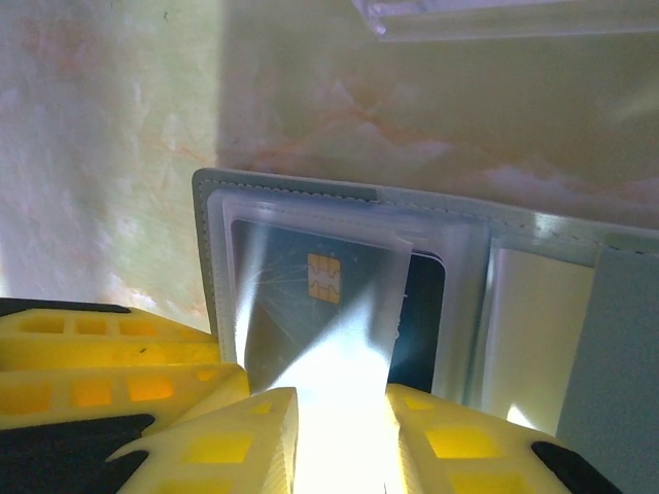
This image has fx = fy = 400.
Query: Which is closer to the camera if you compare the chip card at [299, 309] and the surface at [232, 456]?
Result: The surface at [232, 456]
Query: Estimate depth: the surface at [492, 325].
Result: 8.4 cm
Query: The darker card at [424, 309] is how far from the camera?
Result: 8.0 cm
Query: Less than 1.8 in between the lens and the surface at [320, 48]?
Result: No
